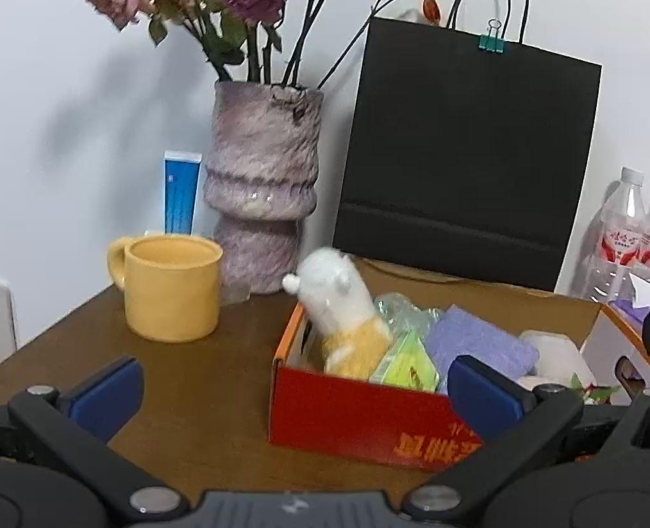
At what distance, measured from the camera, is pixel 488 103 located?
17.73 inches

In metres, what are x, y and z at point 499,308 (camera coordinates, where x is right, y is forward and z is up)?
(0.191, 0.500, -0.050)

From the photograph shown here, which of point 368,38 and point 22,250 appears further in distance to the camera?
point 22,250

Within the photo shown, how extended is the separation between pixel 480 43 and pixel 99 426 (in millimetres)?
476

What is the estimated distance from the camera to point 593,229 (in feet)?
1.919

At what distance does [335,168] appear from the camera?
61.0cm

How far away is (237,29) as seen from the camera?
0.468 meters

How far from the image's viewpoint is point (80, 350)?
384 millimetres

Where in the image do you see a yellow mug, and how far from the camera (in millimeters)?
(172, 288), 412 millimeters

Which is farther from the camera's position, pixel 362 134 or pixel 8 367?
pixel 362 134

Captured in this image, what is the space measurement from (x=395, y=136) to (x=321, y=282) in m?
0.200

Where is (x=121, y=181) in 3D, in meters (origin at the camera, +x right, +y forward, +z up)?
(-0.305, 0.667, 0.123)

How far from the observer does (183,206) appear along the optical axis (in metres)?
0.557

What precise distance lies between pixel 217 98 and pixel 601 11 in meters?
0.510

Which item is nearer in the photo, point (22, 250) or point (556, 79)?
point (556, 79)

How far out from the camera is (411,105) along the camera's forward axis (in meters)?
0.465

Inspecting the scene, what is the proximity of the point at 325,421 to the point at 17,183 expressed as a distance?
0.704 meters

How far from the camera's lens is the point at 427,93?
46.0 centimetres
